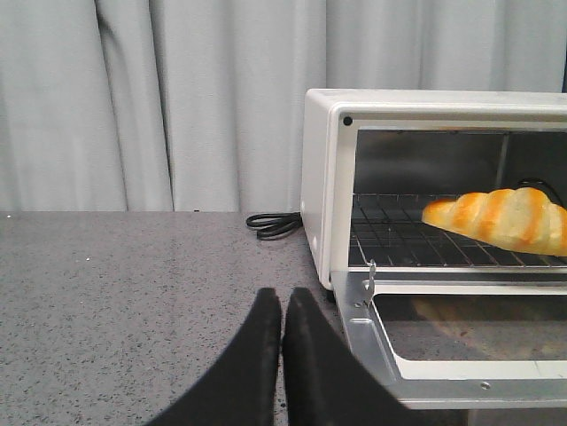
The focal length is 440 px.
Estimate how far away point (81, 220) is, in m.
0.656
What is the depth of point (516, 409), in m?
0.280
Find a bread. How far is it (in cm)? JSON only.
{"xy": [516, 221], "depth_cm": 38.2}
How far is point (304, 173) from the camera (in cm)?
56.1
